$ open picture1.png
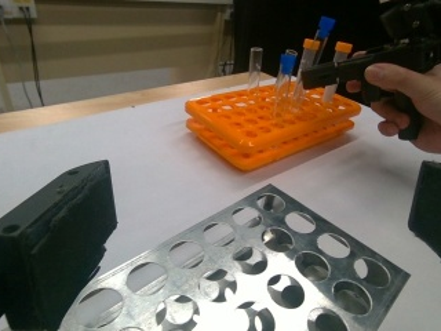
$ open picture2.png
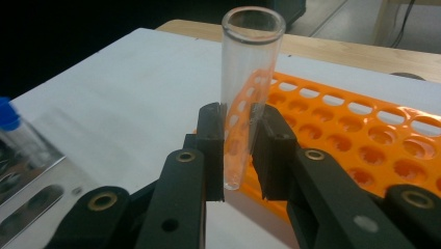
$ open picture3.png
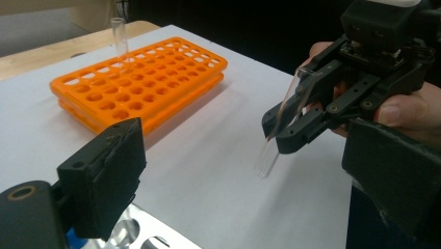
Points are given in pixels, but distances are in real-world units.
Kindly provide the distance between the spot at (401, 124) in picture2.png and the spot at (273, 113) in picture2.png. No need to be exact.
141 mm
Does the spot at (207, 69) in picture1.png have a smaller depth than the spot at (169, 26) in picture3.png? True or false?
false
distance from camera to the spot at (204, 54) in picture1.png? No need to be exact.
1968 mm
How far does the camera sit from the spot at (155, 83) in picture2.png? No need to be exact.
369 mm
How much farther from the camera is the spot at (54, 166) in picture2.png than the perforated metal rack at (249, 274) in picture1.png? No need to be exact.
29 mm
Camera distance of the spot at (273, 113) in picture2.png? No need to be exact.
94 mm
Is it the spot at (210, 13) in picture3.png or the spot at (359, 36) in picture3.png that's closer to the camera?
the spot at (359, 36) in picture3.png
